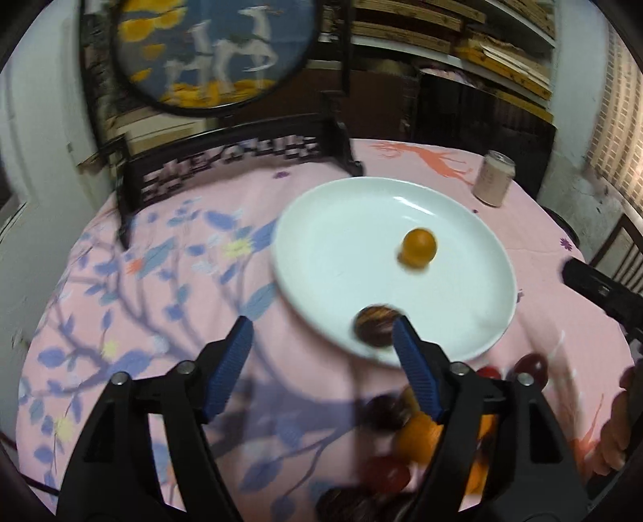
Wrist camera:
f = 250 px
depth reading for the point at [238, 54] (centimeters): 23.8
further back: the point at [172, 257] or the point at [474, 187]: point at [474, 187]
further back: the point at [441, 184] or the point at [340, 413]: point at [441, 184]
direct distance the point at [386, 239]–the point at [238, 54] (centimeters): 31.7
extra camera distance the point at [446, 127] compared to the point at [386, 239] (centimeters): 63.8
